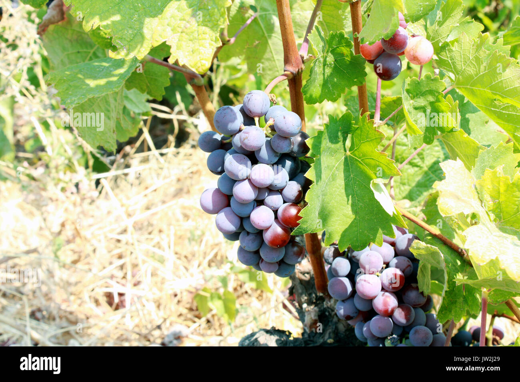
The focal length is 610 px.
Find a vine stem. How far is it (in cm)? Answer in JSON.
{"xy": [435, 233], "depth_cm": 41.7}
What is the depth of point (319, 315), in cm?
52.4
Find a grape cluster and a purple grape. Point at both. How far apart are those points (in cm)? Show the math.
Grape cluster: pixel (258, 181), depth ≈ 38.8 cm
Purple grape: pixel (228, 120), depth ≈ 38.7 cm
Offset in the image plane ≈ 4.3 cm
Depth offset = 38.8 - 38.7 = 0.1 cm
Total distance = sqrt(offset in the image plane^2 + depth offset^2) = sqrt(4.3^2 + 0.1^2) = 4.3 cm
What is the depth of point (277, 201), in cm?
40.6
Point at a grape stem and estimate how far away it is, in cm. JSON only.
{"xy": [483, 318], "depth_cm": 41.5}
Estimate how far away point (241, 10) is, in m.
0.533
